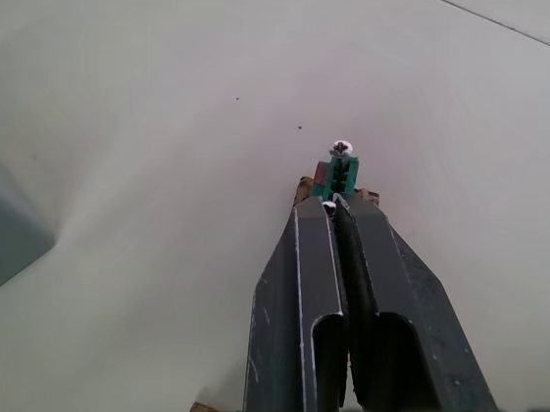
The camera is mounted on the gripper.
[request] If you stretched a string from the spot at pixel 379,230 straight to the green-brown circuit strip located at 336,174, how long would it be (centimeters)? Round it.
[reply] 4 centimeters
[request] Work out how far the spot at pixel 378,236 is from the spot at pixel 318,189. Answer in centimeters. Round it.
[reply] 5 centimeters
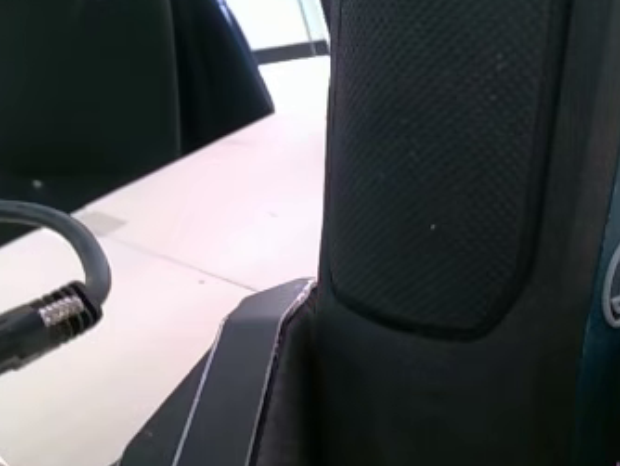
[request] If you stretched a string from the screwdriver located at 490,119 straight to the spot at pixel 49,333, how long would it be (centimeters)? Round it.
[reply] 12 centimeters
[request] Work out how far the spot at pixel 515,437 is from the spot at pixel 357,296. Answer in centimeters. Round it.
[reply] 2 centimeters
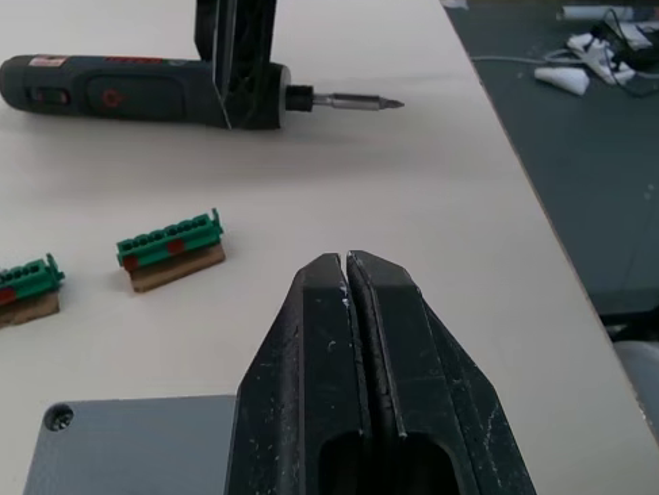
[request] If you stretched a string from the spot at pixel 198,253 straight to the lid located at 123,474, how long would it be (centimeters)? Round it.
[reply] 12 centimeters
